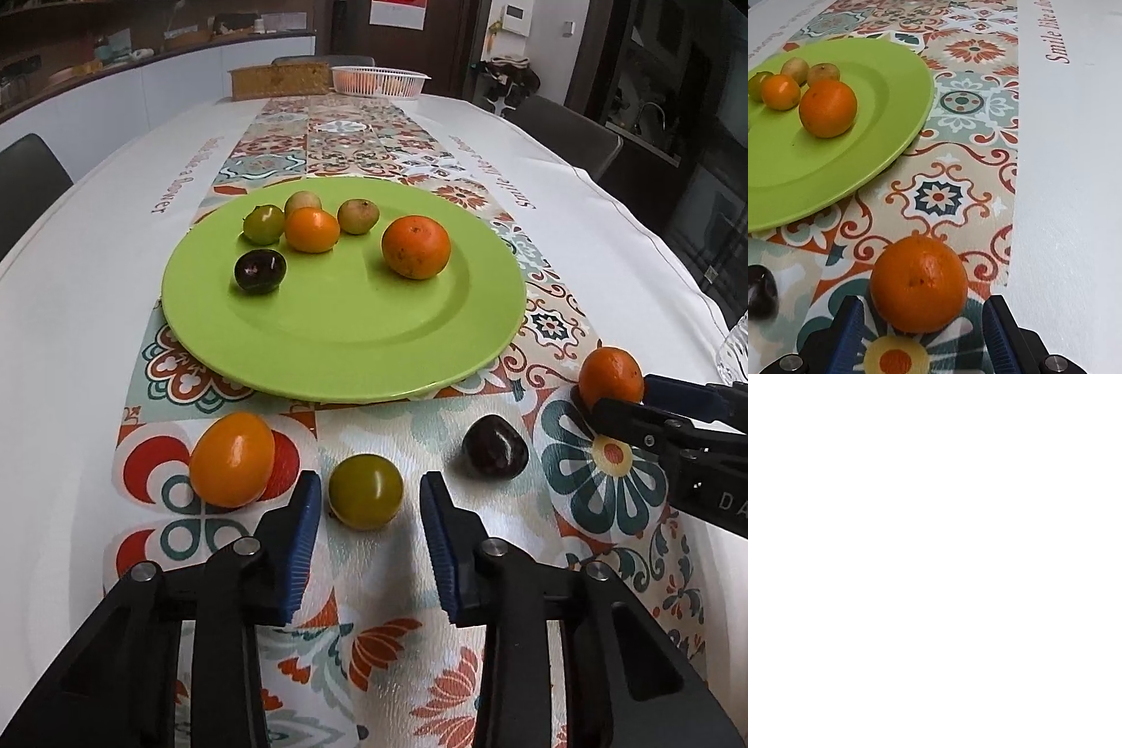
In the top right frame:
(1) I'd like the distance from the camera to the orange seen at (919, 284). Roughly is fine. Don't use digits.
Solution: Eleven centimetres
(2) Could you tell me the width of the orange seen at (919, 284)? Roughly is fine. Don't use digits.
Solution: Four centimetres
